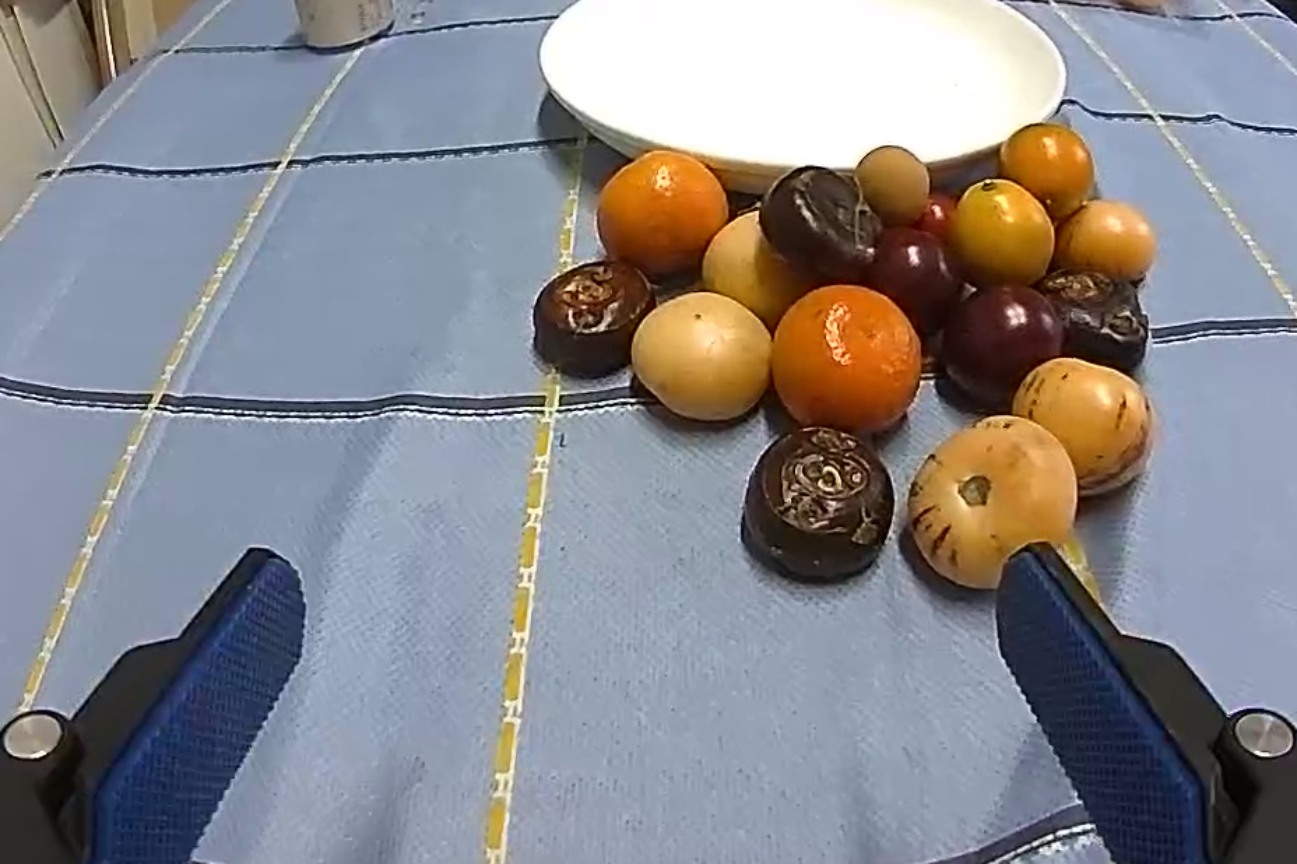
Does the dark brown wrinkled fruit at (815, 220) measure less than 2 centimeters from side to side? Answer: No.
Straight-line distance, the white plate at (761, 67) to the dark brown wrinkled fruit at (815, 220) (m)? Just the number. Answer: 0.213
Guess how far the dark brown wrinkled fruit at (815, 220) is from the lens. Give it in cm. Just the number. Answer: 25.8
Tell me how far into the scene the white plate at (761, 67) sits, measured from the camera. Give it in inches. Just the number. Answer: 17.5
